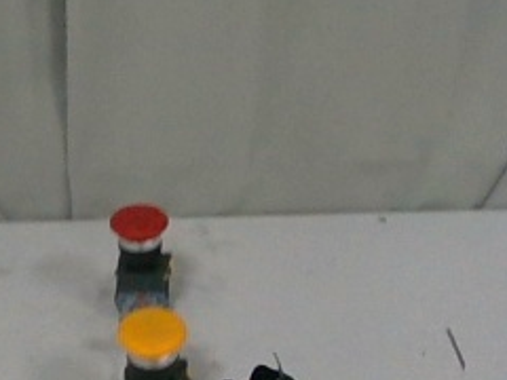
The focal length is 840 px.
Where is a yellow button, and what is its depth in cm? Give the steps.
Location: (151, 334)
Endpoints: (119, 333), (186, 333)
Span in the image = 186 - 119 = 67 px
Physical span ≈ 3.6 cm
Distance = focal length * physical span / span in the image = 840 * 3.6 / 67 = 45.1 cm
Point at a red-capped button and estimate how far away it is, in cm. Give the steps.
Location: (136, 224)
Endpoints: (110, 224), (167, 224)
Span in the image = 167 - 110 = 57 px
Physical span ≈ 3.7 cm
Distance = focal length * physical span / span in the image = 840 * 3.7 / 57 = 54.5 cm
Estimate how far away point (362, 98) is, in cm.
60.6
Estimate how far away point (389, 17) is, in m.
0.566
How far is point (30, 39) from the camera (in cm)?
57.6
